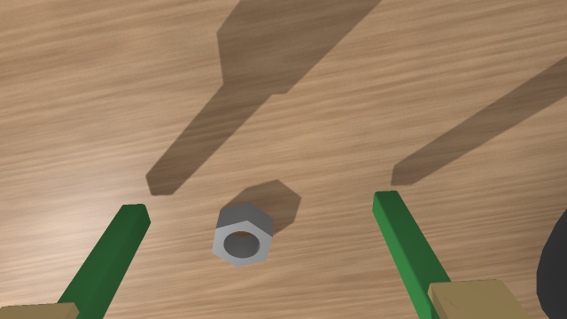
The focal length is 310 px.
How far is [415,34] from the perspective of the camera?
0.114 metres

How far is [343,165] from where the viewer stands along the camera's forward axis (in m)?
0.140

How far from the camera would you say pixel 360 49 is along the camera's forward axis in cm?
11.6

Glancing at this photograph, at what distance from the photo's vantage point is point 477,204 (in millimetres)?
152

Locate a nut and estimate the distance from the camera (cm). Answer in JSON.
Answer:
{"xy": [243, 245], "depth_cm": 15.5}

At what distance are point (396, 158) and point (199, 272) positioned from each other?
11.8cm

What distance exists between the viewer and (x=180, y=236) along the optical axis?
15.8 cm

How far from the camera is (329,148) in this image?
0.136 meters

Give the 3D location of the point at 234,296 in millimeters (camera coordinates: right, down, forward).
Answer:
(-28, 79, 181)

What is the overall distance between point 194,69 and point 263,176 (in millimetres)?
54

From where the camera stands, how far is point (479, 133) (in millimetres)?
134

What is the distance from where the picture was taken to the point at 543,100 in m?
0.127

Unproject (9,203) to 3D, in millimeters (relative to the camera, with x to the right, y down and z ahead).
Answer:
(-127, 20, 146)

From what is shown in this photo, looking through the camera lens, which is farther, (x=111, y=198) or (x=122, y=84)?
(x=111, y=198)

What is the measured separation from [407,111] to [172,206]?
0.372 feet

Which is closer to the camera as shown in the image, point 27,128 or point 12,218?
point 27,128

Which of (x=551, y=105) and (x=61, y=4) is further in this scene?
(x=551, y=105)

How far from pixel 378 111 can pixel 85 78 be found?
0.114 metres
